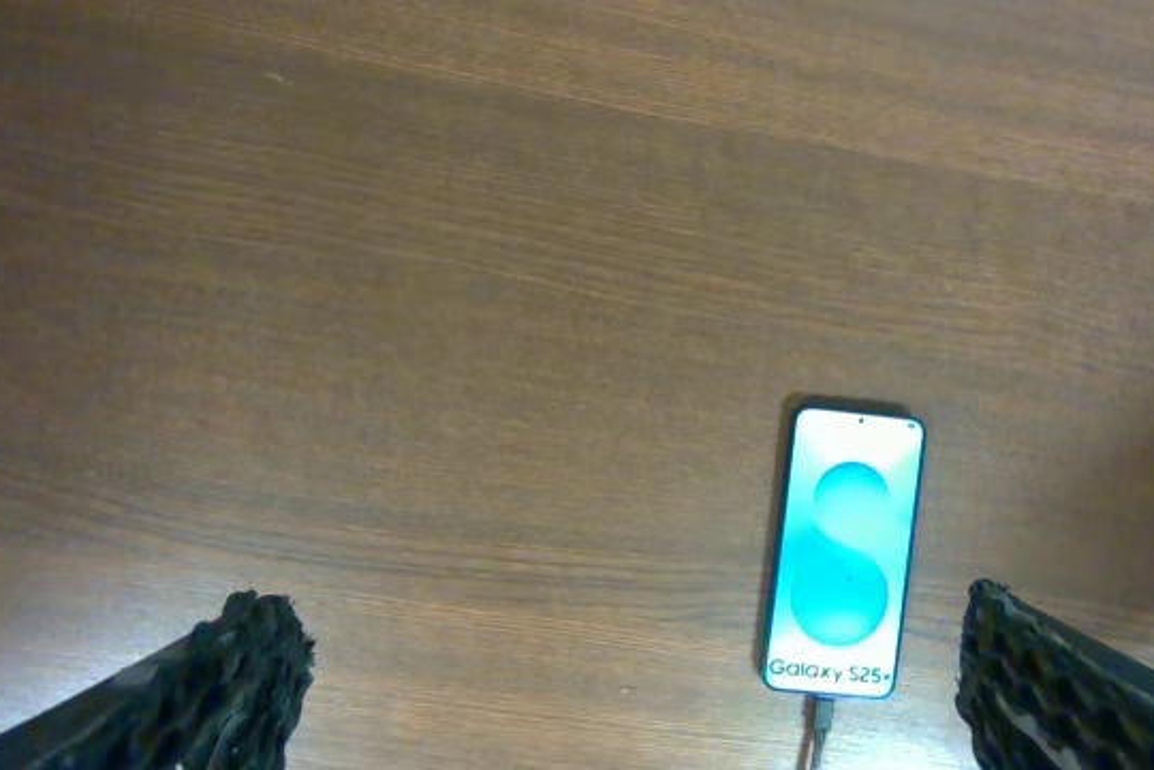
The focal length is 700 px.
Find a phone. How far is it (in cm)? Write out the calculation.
Position in the image: (858, 445)
Endpoints: (826, 693), (859, 406)
Span in the image = √((859 - 826)² + (693 - 406)²) = 289 px
Real span ≈ 16.0 cm
Depth = focal length × real span / span in the image = 700 × 16.0 / 289 = 38.8 cm
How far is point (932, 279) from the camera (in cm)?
39.4
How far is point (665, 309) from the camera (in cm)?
38.2
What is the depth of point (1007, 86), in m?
0.396
